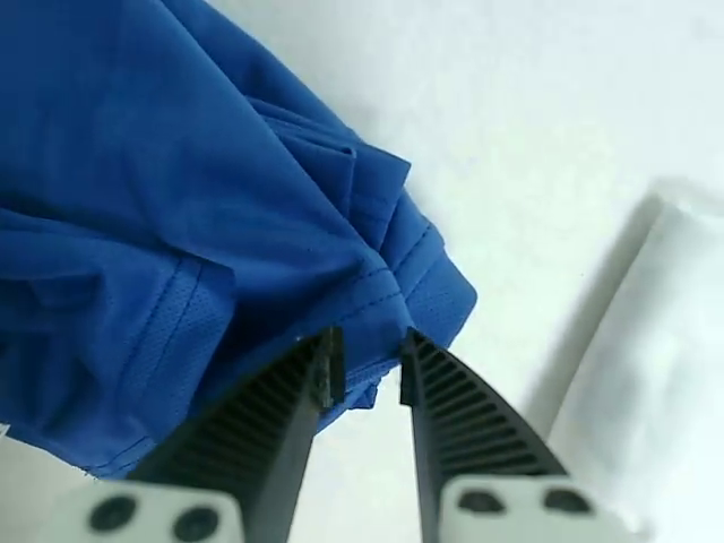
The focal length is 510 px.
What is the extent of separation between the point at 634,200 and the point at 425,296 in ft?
0.24

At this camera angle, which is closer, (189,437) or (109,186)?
(189,437)

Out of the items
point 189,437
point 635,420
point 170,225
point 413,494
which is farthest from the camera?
point 413,494

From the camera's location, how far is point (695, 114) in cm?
15.3

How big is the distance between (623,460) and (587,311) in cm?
4.8

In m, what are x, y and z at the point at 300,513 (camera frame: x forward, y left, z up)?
(0.202, 0.029, -0.095)

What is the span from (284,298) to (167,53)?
0.07 metres

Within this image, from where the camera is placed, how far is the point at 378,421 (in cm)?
18.8

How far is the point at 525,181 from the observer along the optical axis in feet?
0.52

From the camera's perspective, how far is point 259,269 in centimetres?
13.6

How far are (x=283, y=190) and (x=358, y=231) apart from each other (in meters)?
0.02

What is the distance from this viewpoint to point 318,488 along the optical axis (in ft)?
0.65

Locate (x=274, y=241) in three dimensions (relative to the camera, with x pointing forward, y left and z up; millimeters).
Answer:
(136, 26, 8)

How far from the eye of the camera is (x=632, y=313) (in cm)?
16.2

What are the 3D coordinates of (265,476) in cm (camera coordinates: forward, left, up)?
(8.3, 1.8, -3.3)

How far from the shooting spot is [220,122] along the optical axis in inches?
5.17

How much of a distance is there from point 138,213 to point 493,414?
0.338ft

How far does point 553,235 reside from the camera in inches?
6.50

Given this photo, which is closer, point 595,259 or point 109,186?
point 109,186

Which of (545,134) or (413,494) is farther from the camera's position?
(413,494)

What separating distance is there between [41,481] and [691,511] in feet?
0.78

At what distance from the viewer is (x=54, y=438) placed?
146 mm

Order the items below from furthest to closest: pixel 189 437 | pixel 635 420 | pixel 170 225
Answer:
pixel 635 420 > pixel 170 225 > pixel 189 437
